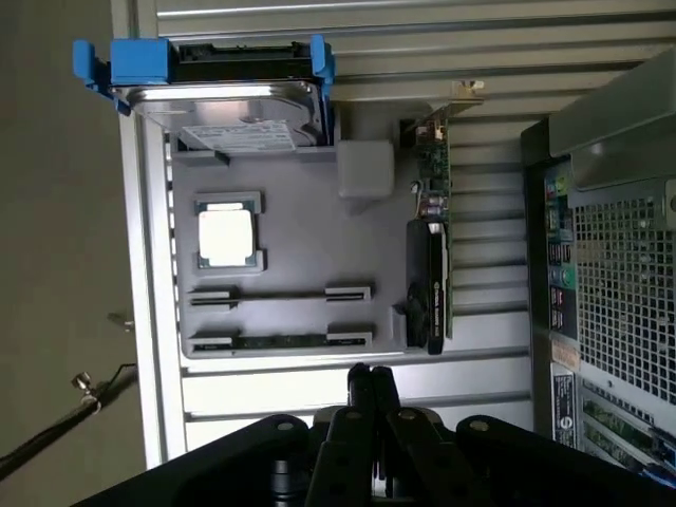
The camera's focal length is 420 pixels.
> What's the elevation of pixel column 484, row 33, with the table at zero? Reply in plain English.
Measured up from the table, pixel column 484, row 33 is at 0.0 cm.
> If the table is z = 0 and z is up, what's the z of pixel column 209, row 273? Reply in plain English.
Measured up from the table, pixel column 209, row 273 is at 1.8 cm.
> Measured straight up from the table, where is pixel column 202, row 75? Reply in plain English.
Pixel column 202, row 75 is 15.6 cm above the table.
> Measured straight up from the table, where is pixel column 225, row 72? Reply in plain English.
Measured up from the table, pixel column 225, row 72 is at 15.6 cm.
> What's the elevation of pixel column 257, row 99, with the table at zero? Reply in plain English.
Measured up from the table, pixel column 257, row 99 is at 14.5 cm.
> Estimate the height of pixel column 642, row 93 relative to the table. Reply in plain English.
Relative to the table, the height of pixel column 642, row 93 is 14.2 cm.
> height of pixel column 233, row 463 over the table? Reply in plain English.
Pixel column 233, row 463 is 26.6 cm above the table.
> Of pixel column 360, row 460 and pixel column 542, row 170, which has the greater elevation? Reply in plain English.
The one that's higher is pixel column 360, row 460.
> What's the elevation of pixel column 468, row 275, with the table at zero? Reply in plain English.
Measured up from the table, pixel column 468, row 275 is at 0.0 cm.
